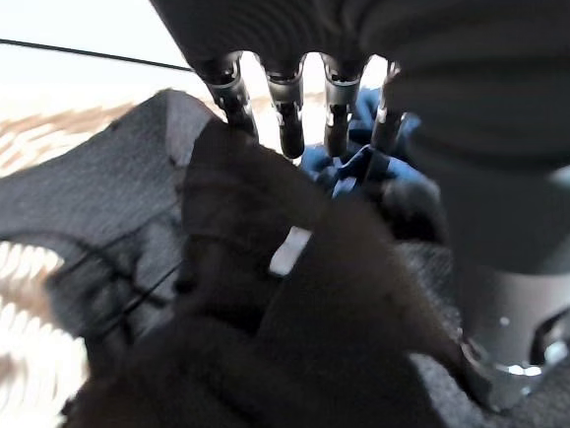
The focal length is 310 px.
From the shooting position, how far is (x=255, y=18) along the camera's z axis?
0.075 metres

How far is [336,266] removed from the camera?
10.4 centimetres

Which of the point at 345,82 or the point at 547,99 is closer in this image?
the point at 547,99

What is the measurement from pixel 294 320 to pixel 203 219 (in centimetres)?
6.6

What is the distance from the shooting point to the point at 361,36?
62mm

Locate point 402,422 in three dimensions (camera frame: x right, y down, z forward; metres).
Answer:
(0.030, 0.053, 0.075)

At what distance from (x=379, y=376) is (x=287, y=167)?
0.314 ft

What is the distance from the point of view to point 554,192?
0.158 feet

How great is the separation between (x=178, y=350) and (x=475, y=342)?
0.276 ft

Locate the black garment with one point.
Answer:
(273, 336)

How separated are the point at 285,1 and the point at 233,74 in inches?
2.26

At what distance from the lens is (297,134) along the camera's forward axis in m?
0.153

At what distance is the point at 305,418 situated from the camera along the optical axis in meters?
0.076

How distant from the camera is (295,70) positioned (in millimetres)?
119

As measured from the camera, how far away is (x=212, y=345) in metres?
0.091

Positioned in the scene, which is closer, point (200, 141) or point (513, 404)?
point (513, 404)

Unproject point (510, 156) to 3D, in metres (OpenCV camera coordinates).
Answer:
(0.037, -0.009, 0.050)

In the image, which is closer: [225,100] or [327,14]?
[327,14]
